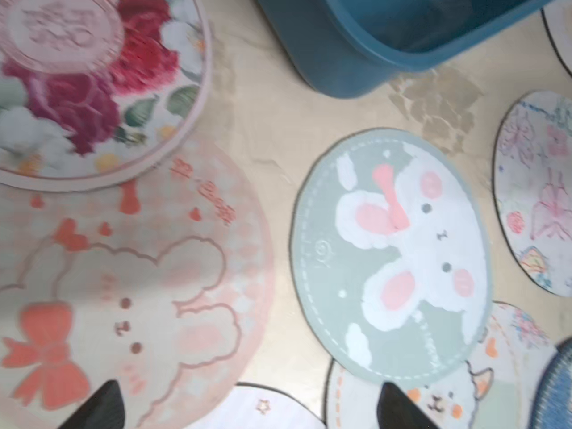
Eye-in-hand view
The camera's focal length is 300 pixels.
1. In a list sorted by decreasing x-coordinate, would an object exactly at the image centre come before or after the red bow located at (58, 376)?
before
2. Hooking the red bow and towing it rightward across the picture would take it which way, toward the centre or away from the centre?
toward the centre
